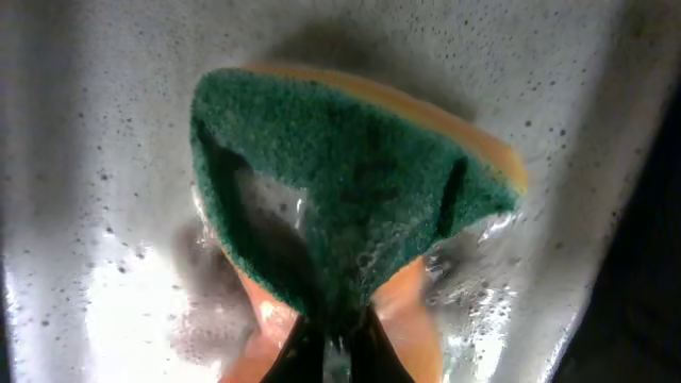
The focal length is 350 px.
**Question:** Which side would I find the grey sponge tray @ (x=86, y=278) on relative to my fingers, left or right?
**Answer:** Left.

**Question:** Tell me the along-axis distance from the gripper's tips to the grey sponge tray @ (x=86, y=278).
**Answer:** 10 mm.

